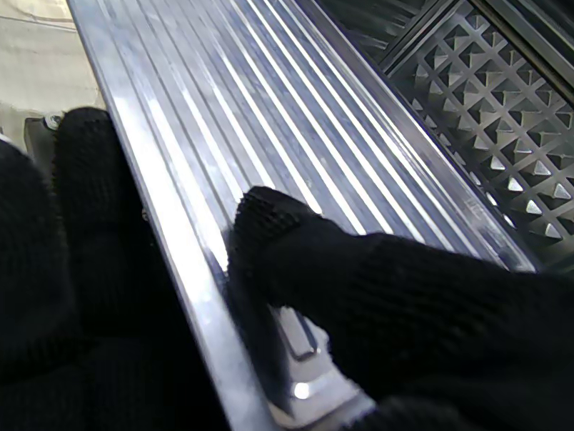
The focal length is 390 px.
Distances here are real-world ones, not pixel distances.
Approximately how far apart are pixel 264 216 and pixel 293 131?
0.07 m

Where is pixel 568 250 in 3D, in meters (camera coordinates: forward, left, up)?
(0.291, -0.201, -0.025)

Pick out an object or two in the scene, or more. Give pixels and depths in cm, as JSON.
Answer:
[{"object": "tray", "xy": [250, 106], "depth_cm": 14.9}]

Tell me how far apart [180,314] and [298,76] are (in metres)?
0.13

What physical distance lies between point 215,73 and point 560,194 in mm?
267

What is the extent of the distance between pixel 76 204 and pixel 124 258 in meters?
0.02

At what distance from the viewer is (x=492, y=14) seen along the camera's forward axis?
0.945ft

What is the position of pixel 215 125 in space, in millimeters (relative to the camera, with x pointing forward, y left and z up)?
(131, 24, 31)

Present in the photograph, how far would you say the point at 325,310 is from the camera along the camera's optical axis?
0.07m

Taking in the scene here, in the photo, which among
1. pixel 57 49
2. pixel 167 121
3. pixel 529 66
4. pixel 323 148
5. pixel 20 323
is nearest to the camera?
pixel 20 323

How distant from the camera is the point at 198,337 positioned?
0.09 metres

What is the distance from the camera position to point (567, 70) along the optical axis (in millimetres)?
265

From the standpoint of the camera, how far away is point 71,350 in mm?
71

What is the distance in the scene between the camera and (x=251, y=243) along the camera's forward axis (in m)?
0.10

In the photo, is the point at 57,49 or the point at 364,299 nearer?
the point at 364,299

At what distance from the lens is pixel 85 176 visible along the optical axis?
3.63 inches

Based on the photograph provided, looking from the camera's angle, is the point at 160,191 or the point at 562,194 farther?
the point at 562,194

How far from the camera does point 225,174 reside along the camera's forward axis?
0.393 feet
